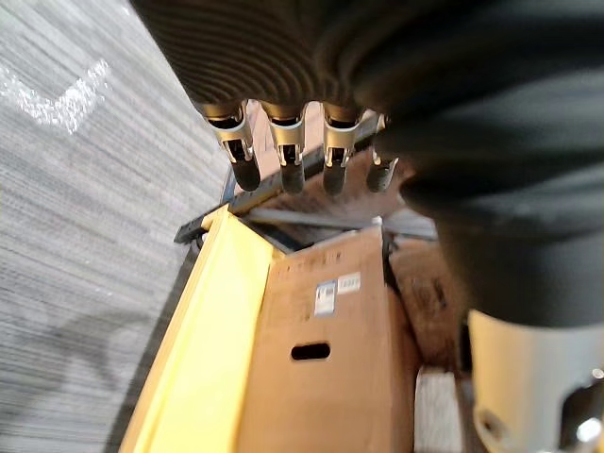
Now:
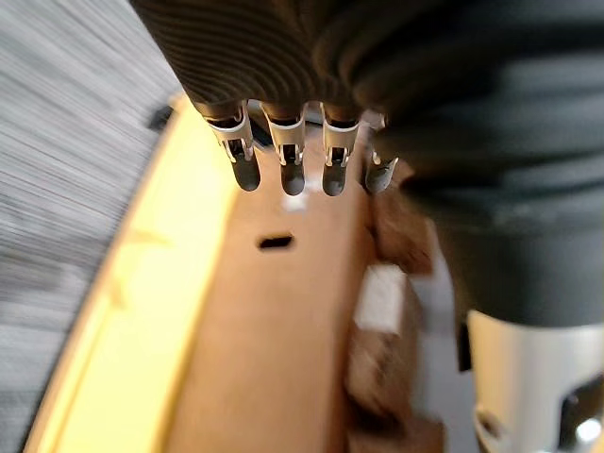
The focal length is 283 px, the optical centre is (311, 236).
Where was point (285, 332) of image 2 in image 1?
out of view
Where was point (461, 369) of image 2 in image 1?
on the gripper
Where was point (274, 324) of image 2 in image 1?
out of view
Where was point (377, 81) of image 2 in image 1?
on the gripper
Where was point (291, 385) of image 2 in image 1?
out of view
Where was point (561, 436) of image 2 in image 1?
on the gripper
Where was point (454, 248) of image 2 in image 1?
on the gripper
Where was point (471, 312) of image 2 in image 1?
on the gripper
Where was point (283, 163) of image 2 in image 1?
on the gripper
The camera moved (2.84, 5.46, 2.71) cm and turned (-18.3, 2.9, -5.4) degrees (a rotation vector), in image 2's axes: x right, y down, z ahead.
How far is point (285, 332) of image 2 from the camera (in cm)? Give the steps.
In image 1: out of view, so can't triangulate
Depth by eye ≈ 37.4 cm
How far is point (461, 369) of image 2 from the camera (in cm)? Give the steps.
In image 1: it moves with the camera, so can't triangulate
Depth by eye ≈ 7.3 cm
